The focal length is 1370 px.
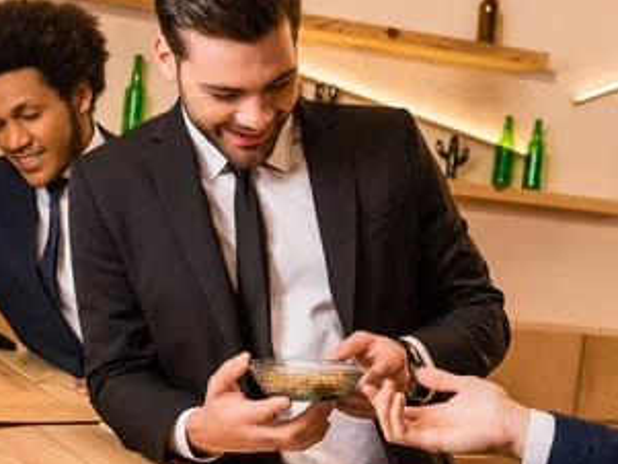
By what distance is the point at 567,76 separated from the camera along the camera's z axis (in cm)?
560

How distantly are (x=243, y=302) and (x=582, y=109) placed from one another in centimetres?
355

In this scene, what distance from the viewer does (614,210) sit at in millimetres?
5604

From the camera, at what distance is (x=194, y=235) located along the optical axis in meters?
2.35

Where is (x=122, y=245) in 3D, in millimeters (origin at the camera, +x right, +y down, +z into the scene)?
(-328, 24, 2407)

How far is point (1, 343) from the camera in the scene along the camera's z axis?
338 cm

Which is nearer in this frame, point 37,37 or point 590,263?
point 37,37

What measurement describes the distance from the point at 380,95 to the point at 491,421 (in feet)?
11.5

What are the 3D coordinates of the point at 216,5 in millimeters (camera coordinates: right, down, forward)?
(-152, -373, 2272)

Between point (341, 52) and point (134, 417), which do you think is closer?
point (134, 417)

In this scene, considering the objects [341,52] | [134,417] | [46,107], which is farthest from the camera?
[341,52]

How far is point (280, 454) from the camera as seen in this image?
7.57 ft

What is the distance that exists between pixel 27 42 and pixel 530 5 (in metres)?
2.65

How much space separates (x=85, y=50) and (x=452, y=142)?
2147 mm

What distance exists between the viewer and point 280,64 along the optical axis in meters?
2.32

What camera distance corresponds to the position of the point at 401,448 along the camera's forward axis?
233cm

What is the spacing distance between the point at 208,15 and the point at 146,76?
261 centimetres

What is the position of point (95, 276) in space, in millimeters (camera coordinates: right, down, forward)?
(-377, 78, 2415)

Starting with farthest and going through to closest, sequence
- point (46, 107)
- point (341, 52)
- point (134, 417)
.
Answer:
point (341, 52) > point (46, 107) > point (134, 417)

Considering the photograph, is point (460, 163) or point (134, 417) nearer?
point (134, 417)

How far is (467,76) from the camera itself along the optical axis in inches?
214

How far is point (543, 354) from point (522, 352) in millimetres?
99

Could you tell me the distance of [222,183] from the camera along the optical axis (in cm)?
246
